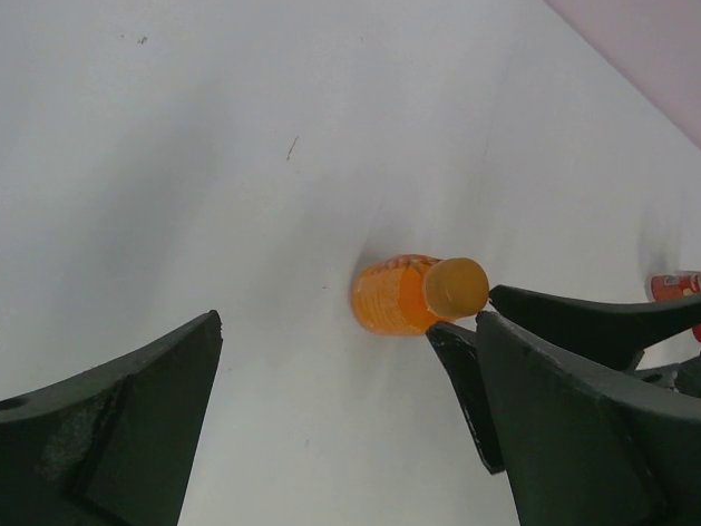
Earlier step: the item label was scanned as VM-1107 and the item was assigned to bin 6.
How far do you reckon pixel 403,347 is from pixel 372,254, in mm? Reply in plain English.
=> I'd say 88 mm.
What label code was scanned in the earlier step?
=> The label code scanned was VM-1107.
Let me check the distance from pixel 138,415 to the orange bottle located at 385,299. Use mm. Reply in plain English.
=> roughly 242 mm
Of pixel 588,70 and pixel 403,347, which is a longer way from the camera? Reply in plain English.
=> Probably pixel 588,70.
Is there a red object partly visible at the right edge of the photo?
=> Yes, a red object is partly visible at the right edge.
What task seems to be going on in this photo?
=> The gripper seems to be picking up or placing an orange bottle on a white surface.
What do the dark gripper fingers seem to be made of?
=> They seem to be made of dark plastic or rubber.
